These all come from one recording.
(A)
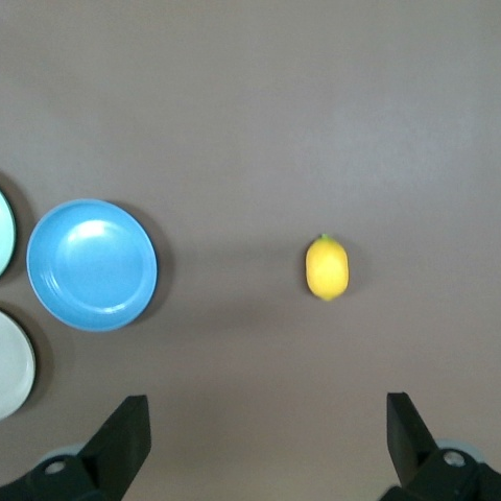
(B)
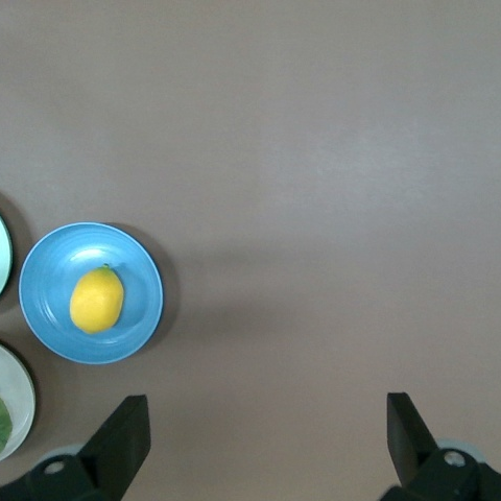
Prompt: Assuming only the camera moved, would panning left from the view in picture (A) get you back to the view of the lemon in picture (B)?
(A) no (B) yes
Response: (A)

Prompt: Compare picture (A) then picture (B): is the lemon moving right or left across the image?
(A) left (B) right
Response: (A)

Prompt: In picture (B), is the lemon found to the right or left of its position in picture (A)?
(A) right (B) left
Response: (B)

